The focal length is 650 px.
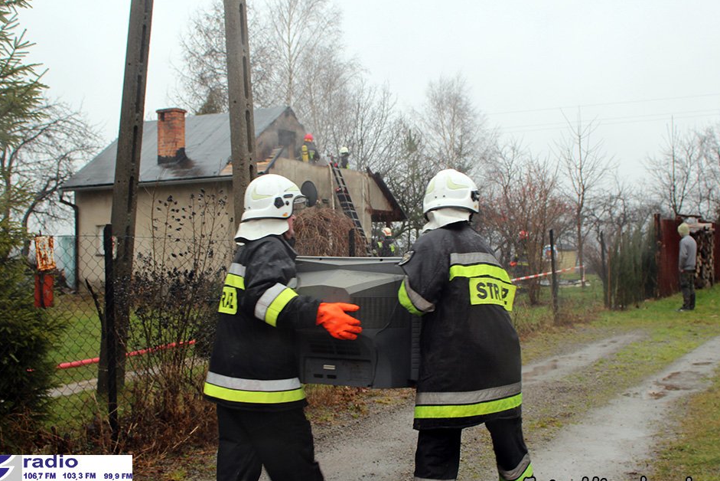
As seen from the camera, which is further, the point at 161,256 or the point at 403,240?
the point at 403,240

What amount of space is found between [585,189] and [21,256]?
16758 mm

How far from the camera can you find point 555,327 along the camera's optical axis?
12277 mm

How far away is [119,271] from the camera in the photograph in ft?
19.9

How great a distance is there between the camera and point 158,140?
64.9 ft

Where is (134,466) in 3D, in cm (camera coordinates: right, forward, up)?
(-162, 463, -161)

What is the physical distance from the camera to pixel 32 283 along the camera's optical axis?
16.5 ft

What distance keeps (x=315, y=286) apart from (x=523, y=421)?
11.5 feet

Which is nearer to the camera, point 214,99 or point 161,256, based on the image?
point 161,256

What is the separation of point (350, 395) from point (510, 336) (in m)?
3.71

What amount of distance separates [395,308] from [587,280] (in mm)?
25248

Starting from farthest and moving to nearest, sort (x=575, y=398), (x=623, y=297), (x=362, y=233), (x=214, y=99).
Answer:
(x=214, y=99), (x=623, y=297), (x=362, y=233), (x=575, y=398)

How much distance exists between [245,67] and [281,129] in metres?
14.2

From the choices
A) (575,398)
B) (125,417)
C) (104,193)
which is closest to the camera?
(125,417)

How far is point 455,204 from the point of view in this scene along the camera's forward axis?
340cm

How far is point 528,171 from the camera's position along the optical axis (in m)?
15.9

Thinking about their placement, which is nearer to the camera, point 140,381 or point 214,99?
point 140,381

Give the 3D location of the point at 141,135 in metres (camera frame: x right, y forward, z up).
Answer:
(-2.15, 6.37, 1.02)

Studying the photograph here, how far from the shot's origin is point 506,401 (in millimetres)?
3260

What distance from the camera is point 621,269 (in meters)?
14.5

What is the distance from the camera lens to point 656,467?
455 cm

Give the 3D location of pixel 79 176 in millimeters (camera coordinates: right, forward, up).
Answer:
(-9329, 21635, 2128)

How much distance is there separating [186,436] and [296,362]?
2220 millimetres
